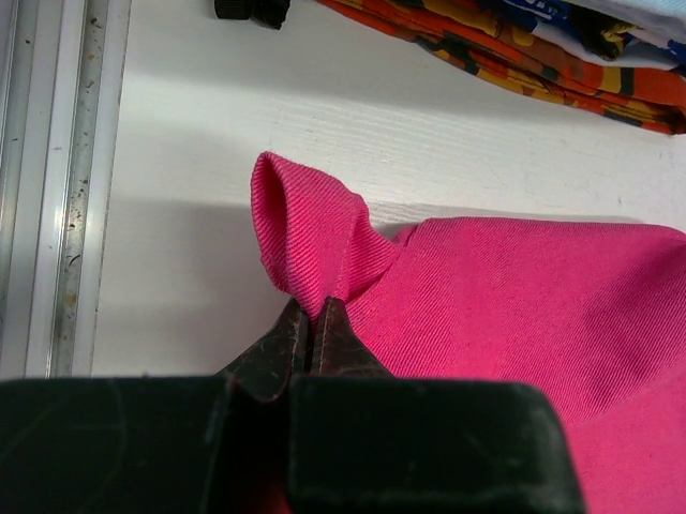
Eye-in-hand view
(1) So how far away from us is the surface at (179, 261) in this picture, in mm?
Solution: About 204 mm
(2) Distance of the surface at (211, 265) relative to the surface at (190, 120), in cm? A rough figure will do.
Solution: About 7 cm
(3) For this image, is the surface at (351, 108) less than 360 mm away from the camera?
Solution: Yep
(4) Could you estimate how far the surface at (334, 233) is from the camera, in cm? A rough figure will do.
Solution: About 14 cm
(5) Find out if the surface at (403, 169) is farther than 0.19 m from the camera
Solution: Yep
